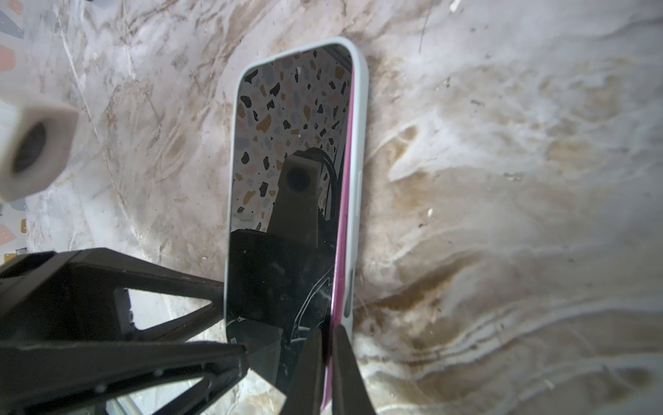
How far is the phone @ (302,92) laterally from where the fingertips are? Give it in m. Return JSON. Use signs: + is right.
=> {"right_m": -0.010}
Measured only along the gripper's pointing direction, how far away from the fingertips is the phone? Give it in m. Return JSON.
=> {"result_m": 0.056}
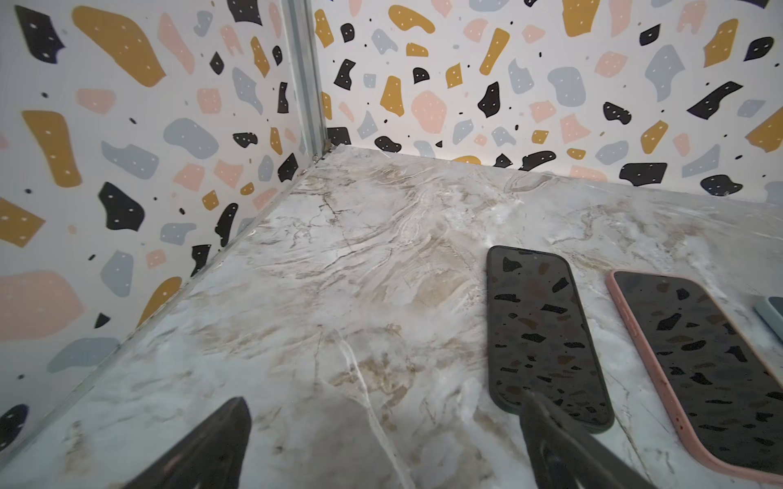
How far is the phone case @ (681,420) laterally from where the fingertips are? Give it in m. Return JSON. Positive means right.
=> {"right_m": 0.184}
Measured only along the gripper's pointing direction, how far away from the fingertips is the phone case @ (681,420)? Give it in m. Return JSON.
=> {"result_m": 0.046}
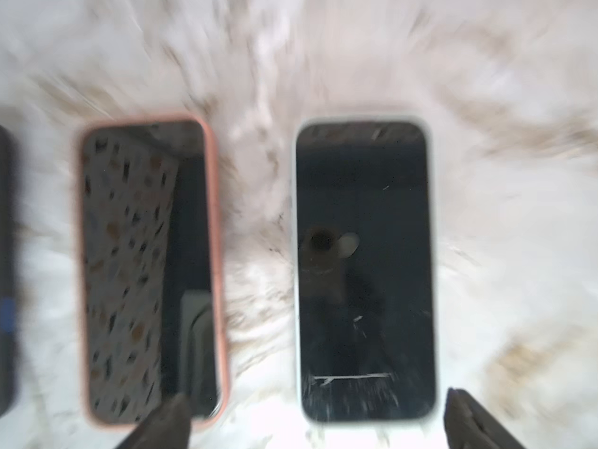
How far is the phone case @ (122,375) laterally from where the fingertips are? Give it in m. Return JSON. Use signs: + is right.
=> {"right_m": -0.100}
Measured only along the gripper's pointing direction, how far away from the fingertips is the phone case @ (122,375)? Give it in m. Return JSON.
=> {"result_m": 0.056}
